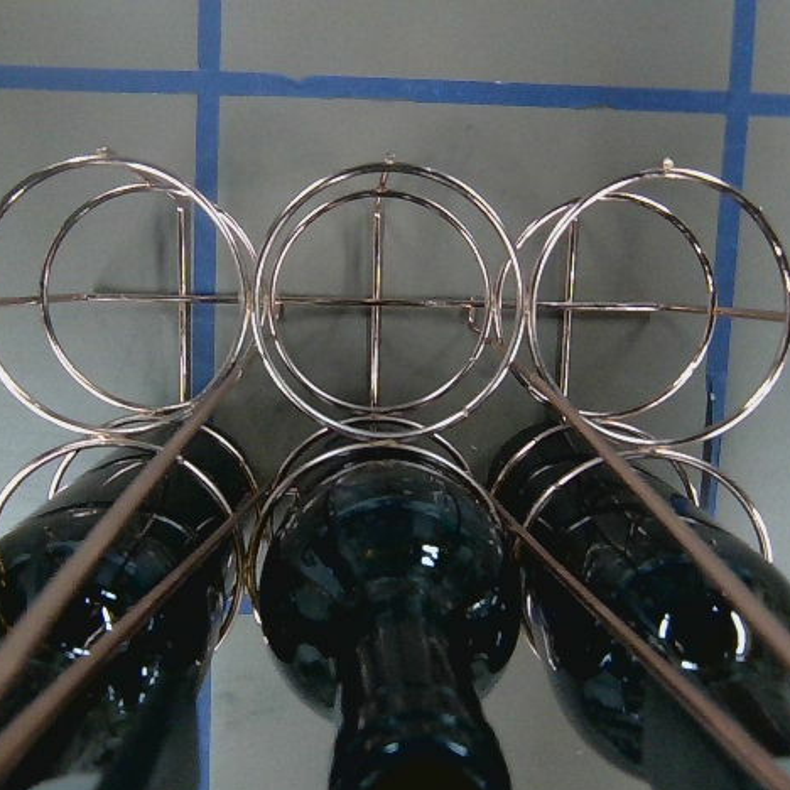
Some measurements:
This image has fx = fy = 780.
- Find the gripper displacement, left-right and up-down in the camera view, that aligns it with the bottle at pixel (596, 527). (in inches)
= 2.4 to the right; 0.5 up
- Please estimate how far the bottle at pixel (596, 527) lies ahead of the gripper tips along its pointing axis. (in inches)
= 3.3
